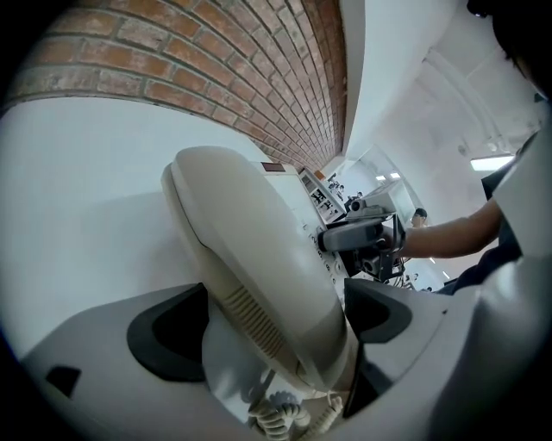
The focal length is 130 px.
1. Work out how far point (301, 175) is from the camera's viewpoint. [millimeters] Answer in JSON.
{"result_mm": 1703}
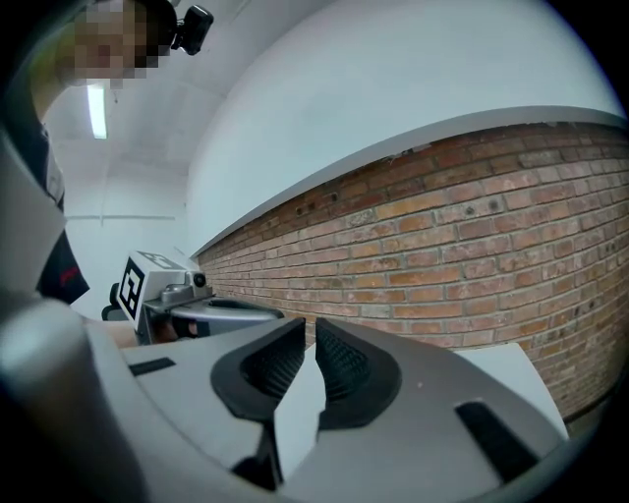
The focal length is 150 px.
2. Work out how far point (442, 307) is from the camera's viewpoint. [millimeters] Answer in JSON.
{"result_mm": 368}
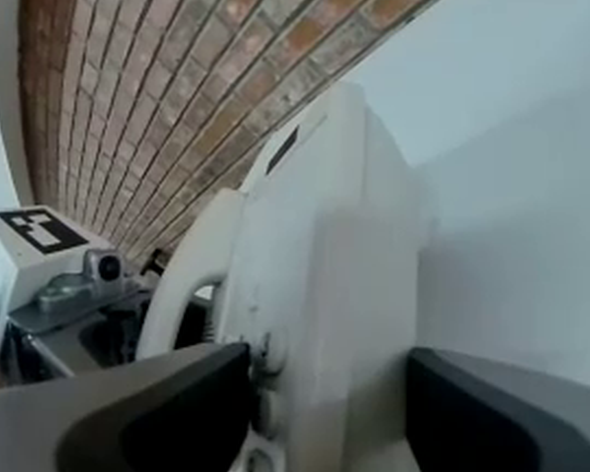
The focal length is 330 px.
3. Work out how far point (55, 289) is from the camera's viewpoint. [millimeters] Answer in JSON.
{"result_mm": 188}
